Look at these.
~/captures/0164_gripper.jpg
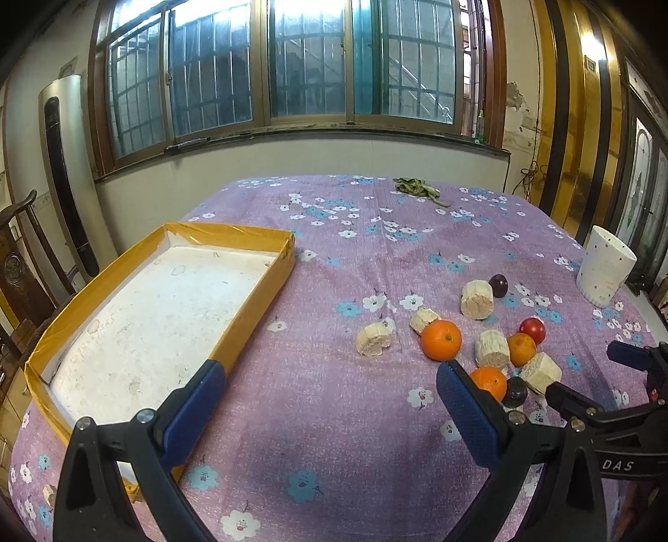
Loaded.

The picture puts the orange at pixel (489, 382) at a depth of 15.0 centimetres.
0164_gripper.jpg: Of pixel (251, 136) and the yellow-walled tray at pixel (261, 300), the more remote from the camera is pixel (251, 136).
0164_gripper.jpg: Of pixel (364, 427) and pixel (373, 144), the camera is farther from pixel (373, 144).
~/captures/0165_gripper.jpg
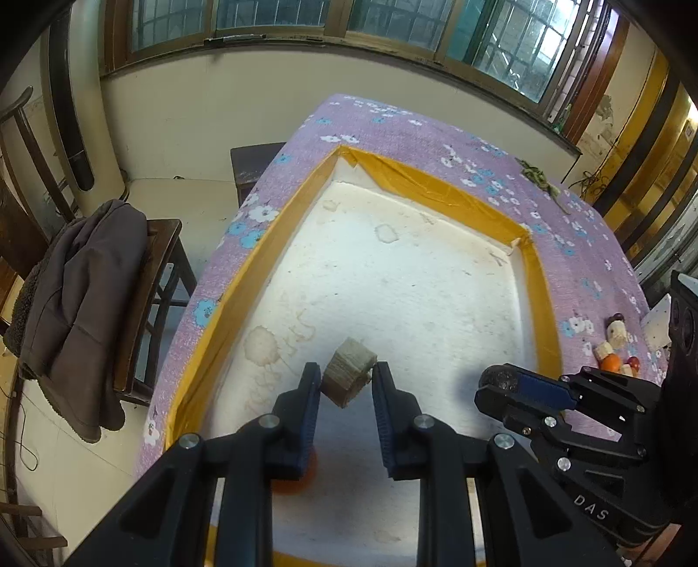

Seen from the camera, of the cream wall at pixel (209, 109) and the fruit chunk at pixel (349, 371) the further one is the cream wall.
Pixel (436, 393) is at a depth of 16.4 centimetres.
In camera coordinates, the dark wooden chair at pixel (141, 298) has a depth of 43.0 centimetres.
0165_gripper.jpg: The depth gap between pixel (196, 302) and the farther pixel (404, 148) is 18.7 centimetres.
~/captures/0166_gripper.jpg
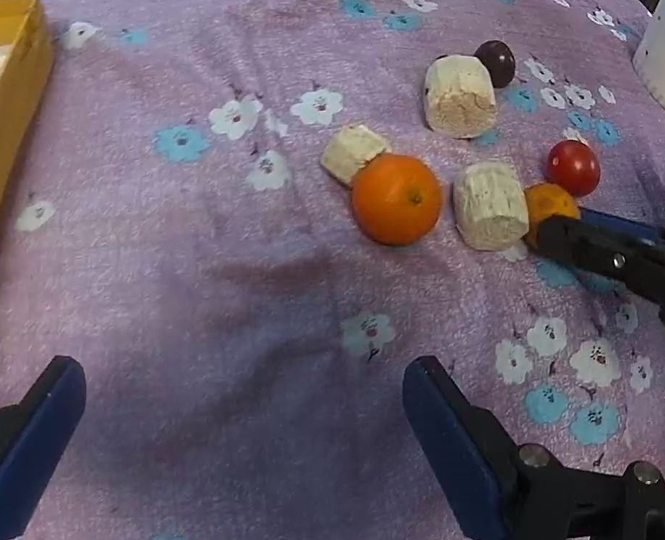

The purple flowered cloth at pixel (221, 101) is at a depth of 19.5 centimetres.
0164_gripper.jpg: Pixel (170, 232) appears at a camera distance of 34.5 centimetres.
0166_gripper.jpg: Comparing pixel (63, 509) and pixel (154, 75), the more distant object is pixel (154, 75).
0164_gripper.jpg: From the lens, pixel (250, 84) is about 105.2 centimetres away.
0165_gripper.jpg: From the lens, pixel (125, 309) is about 39.5 centimetres away.
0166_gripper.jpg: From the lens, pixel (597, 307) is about 19.2 centimetres away.
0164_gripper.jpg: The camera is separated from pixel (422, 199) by 52.5 centimetres.
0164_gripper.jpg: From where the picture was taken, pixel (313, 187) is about 57.3 centimetres away.
